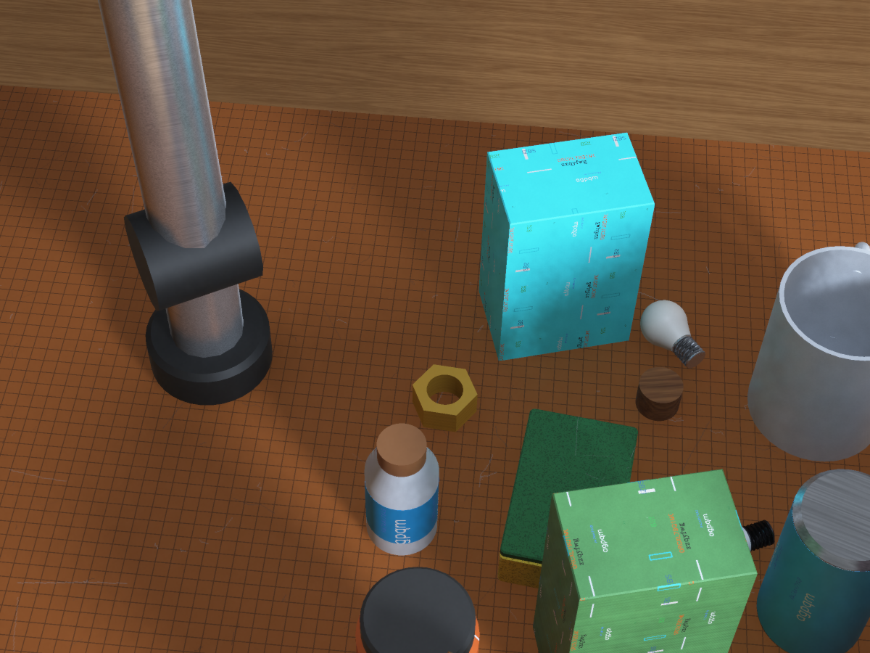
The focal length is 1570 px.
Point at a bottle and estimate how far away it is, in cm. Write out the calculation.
Pixel: (402, 491)
Endpoints: (365, 489), (438, 489)
Apparent span = 438 - 365 = 73 px
Actual span ≈ 4.5 cm
Distance = focal length · actual span / apparent span = 1570 · 4.5 / 73 = 96.8 cm
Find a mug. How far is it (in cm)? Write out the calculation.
Pixel: (810, 377)
Endpoints: (808, 252), (808, 459)
Apparent span = 459 - 252 = 207 px
Actual span ≈ 14.1 cm
Distance = focal length · actual span / apparent span = 1570 · 14.1 / 207 = 106.9 cm
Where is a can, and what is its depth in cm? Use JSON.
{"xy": [821, 567], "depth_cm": 87.5}
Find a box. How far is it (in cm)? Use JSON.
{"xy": [562, 244], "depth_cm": 100.4}
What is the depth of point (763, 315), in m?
1.12
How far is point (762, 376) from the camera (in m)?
1.03
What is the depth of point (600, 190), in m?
1.00
